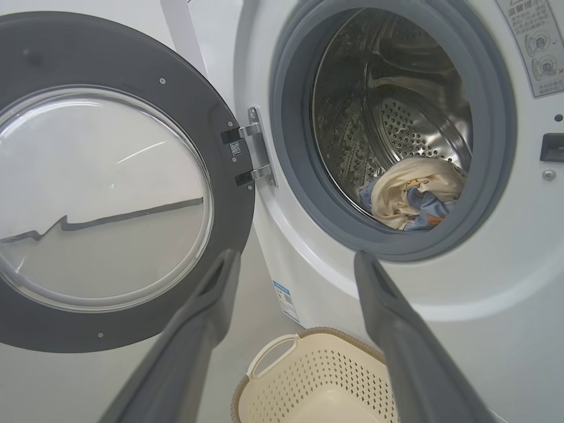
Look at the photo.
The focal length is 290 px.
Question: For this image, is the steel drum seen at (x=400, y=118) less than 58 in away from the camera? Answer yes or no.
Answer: yes

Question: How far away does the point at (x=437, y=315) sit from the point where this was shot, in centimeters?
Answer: 35.2

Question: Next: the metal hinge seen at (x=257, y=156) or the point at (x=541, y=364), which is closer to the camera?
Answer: point at (x=541, y=364)

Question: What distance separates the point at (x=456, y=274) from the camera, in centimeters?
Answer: 32.5

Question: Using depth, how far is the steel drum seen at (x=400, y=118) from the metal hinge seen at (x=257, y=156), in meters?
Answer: 0.390

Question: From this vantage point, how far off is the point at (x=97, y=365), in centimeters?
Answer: 75.2

